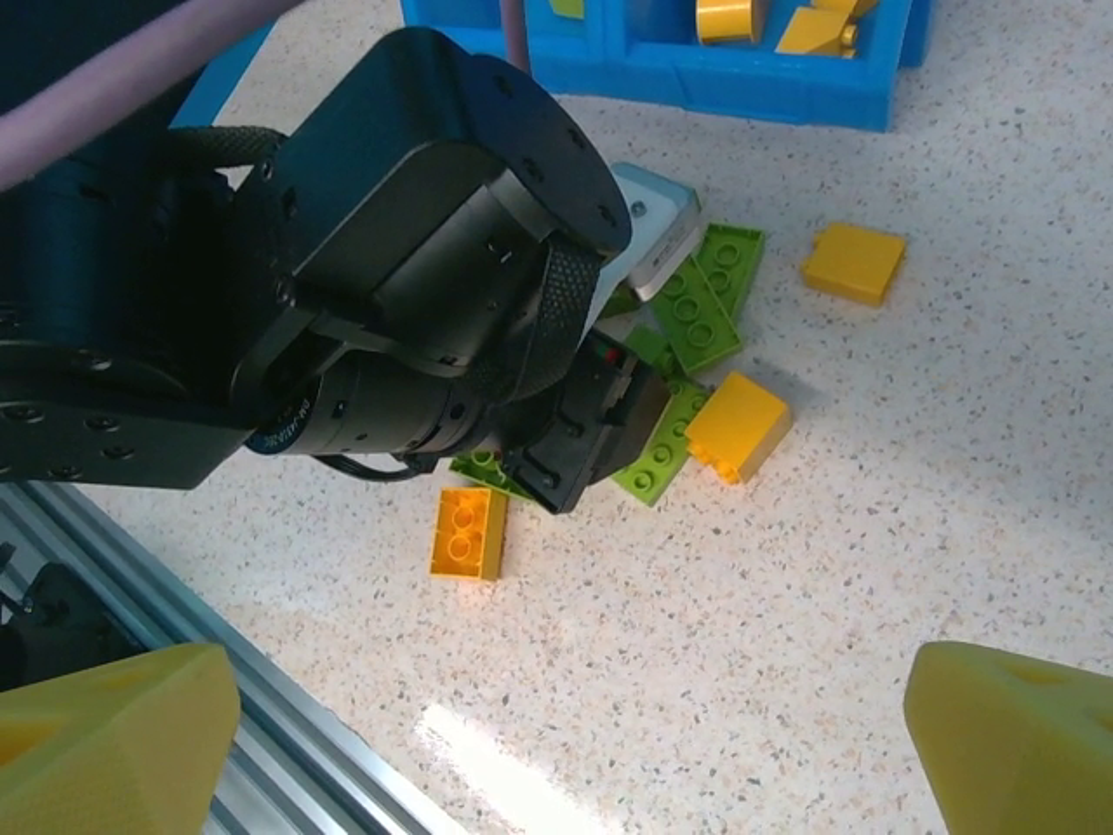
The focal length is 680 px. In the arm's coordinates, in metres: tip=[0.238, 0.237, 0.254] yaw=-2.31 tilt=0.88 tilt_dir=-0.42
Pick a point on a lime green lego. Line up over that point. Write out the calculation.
Lime green lego: pixel (701, 331)
Going straight down, the gripper lands at: (762, 679)
Offset right in the image ≈ -0.010 m
Offset up in the image ≈ 0.167 m
Image right, in the arm's axes = (cos(yaw), sin(yaw)) = (cos(-2.31), sin(-2.31)) = (-0.674, -0.739)
Image up, in the arm's axes = (-sin(yaw), cos(yaw)) = (0.739, -0.674)
Move = offset right × image right + offset up × image up = -0.010 × (-0.674, -0.739) + 0.167 × (0.739, -0.674) = (0.130, -0.105) m
Target = tip + move = (0.238, 0.237) + (0.130, -0.105) = (0.368, 0.132) m
Distance to move = √(0.130² + (-0.105)²) = 0.167 m
Already lined up (within 0.02 m)? 0.167 ≥ 0.02, so no
